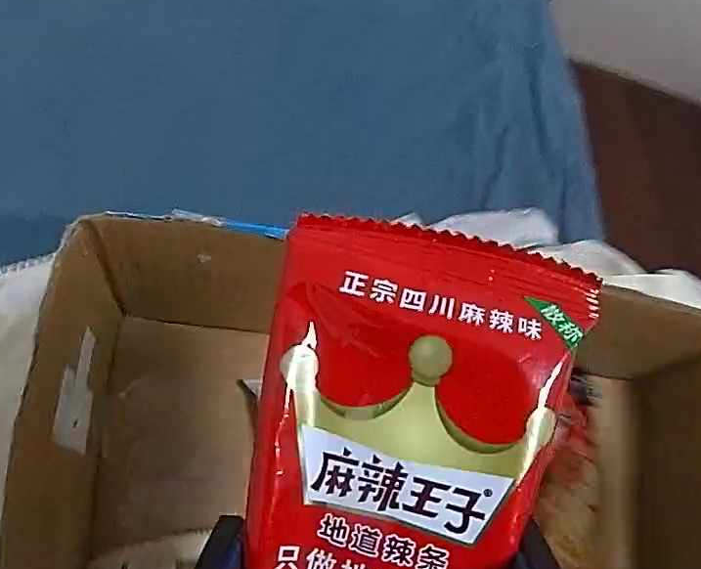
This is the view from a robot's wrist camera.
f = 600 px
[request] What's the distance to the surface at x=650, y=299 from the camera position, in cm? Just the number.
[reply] 26.1
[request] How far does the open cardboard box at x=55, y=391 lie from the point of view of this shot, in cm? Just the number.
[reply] 21.1
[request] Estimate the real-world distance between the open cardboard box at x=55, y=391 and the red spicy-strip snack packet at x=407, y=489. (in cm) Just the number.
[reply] 16.8
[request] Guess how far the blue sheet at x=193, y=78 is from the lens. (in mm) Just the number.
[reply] 824
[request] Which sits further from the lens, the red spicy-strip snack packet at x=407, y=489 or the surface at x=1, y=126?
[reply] surface at x=1, y=126
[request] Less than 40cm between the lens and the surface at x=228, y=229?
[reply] Yes.
